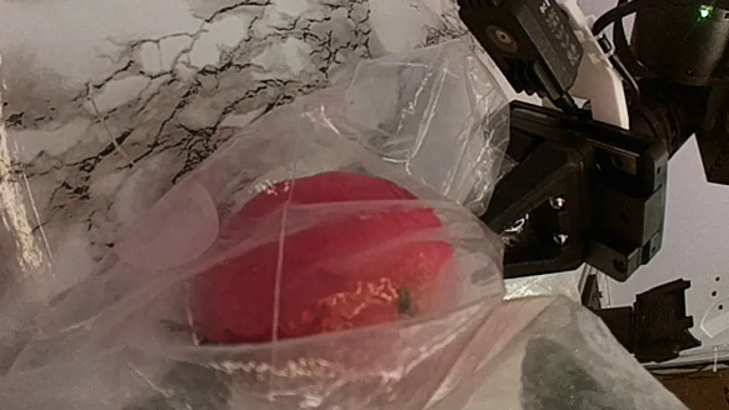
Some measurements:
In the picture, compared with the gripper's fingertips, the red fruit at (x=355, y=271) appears higher.
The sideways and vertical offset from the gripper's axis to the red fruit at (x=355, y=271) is 0.005 metres left and 0.016 metres up.
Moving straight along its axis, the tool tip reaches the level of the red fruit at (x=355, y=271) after 0.016 metres.
